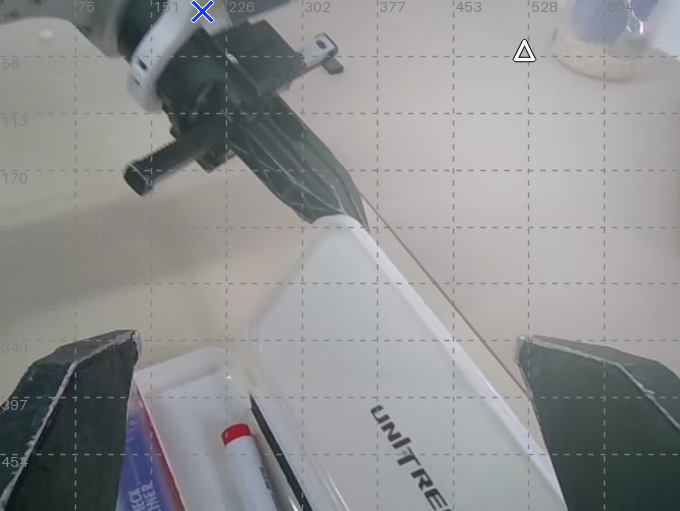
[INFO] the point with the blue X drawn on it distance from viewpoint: 22.7 cm
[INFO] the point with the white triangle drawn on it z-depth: 58.9 cm
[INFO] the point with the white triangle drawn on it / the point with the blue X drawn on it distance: 44.0 cm
